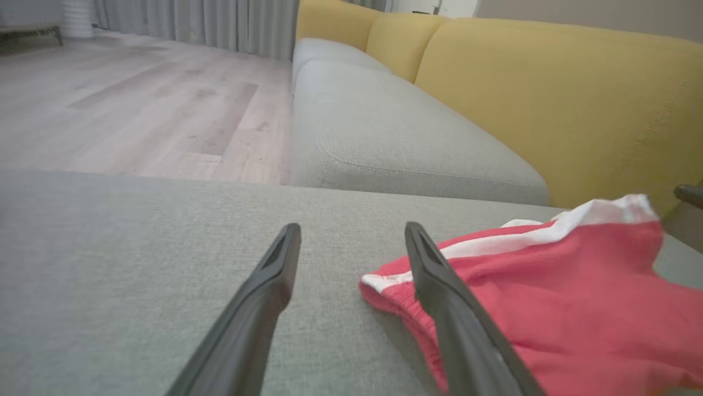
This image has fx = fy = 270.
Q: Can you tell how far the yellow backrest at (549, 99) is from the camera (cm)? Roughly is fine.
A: 68 cm
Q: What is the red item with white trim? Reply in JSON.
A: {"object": "cloth"}
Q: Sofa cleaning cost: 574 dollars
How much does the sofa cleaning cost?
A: 574 dollars
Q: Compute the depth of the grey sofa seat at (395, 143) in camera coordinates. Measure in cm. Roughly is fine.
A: 53 cm
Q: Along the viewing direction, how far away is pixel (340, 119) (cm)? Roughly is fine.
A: 59 cm
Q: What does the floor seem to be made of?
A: Wood or wood-look planks
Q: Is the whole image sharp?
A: No, parts of it look soft and slightly blurry.
